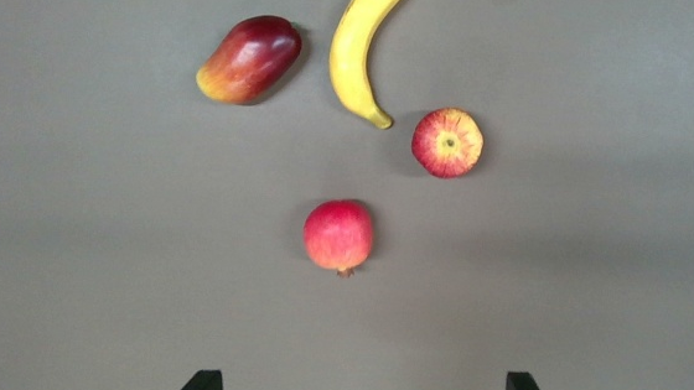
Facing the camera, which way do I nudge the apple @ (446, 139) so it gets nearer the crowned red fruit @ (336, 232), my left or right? Right
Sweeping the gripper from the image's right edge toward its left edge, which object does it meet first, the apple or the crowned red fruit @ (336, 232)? The apple
